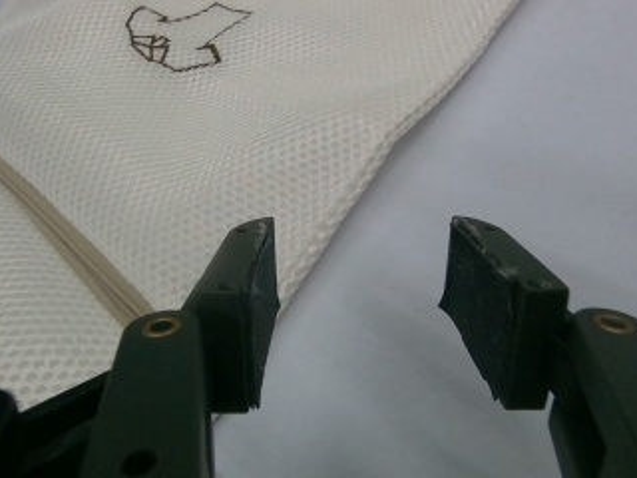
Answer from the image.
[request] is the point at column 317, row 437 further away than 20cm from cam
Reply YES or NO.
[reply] NO
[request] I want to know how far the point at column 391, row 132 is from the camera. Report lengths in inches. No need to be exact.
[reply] about 7in
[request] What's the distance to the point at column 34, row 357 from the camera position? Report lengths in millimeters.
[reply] about 139mm
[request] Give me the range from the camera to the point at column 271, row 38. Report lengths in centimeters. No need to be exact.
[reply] about 24cm
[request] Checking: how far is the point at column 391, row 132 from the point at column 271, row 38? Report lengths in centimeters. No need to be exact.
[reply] about 11cm
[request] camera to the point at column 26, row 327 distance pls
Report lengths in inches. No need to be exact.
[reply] about 6in
